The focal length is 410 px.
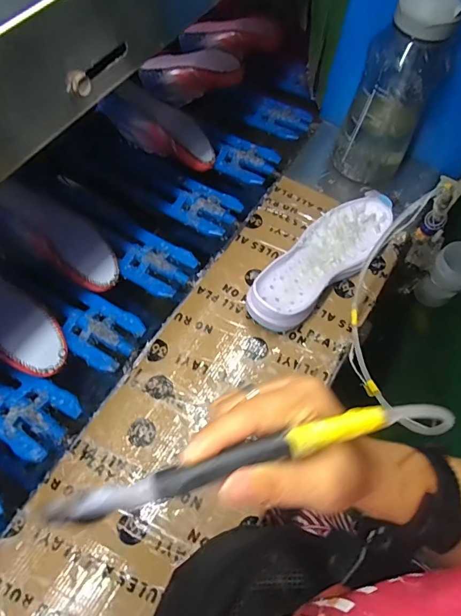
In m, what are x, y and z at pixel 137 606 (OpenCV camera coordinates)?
(-0.098, 0.312, 0.426)

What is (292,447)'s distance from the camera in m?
0.20

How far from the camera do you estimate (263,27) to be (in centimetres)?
81.6

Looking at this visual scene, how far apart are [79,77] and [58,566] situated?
475 mm

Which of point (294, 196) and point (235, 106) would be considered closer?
point (294, 196)

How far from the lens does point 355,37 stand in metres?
0.65

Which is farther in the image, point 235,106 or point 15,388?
point 235,106

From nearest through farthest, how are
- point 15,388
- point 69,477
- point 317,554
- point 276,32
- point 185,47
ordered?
point 317,554 → point 69,477 → point 15,388 → point 276,32 → point 185,47

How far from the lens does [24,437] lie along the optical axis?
534mm

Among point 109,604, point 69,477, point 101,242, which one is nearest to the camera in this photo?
point 109,604

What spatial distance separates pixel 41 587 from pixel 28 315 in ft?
1.07

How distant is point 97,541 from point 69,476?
7.9 centimetres

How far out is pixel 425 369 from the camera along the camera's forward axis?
3.844 feet

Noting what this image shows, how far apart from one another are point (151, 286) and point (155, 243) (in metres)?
0.08

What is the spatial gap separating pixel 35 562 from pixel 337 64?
0.85 m

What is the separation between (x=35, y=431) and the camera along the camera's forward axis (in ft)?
1.75

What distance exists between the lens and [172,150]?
29.03 inches

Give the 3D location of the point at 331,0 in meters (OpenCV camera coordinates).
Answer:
(0.167, -0.507, 0.673)

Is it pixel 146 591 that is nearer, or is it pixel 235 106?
pixel 146 591

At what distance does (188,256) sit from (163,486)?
51.1 centimetres

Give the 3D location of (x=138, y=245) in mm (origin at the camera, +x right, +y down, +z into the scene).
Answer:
(-153, -103, 676)

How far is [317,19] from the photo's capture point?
0.71 m

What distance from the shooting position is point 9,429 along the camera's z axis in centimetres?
53.5
